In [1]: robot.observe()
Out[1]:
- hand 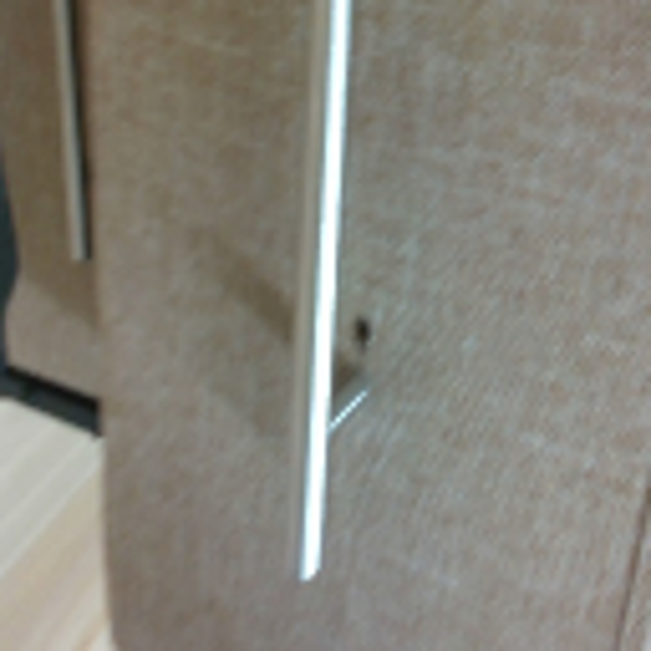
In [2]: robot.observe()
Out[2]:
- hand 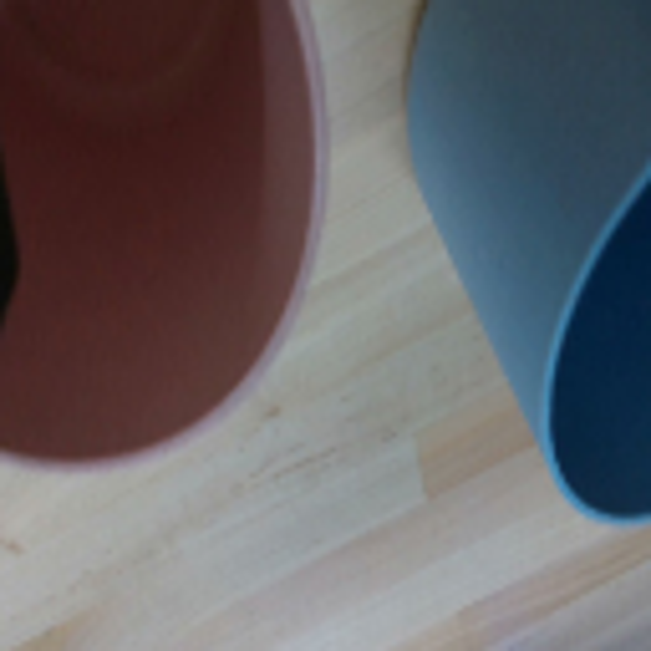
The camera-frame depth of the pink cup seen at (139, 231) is 143 mm.
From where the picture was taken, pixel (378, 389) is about 259 mm away.
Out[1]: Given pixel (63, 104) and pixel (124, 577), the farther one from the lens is pixel (63, 104).
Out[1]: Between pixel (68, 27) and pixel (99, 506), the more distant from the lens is pixel (99, 506).
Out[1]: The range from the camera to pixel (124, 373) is 239 mm.
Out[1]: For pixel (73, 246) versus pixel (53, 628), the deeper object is pixel (53, 628).
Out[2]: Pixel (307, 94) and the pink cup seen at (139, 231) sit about 64 mm from each other.
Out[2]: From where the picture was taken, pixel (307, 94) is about 93 mm away.
